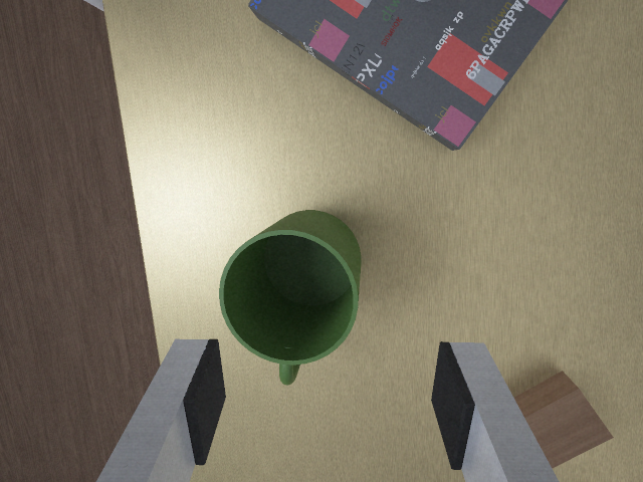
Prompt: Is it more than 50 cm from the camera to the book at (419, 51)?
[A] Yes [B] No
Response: [B]

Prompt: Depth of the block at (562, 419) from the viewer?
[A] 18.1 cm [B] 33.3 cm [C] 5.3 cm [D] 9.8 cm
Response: [B]

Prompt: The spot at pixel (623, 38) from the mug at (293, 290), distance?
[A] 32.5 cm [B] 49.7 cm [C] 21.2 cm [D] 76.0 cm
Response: [A]

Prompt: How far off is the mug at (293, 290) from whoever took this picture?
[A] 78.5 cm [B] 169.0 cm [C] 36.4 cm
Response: [C]

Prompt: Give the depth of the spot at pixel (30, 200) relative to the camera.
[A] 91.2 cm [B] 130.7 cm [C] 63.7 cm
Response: [B]

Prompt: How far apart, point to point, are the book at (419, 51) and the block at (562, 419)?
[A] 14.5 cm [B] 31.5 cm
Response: [B]

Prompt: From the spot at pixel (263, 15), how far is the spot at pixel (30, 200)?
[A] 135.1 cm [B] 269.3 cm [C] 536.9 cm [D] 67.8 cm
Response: [A]

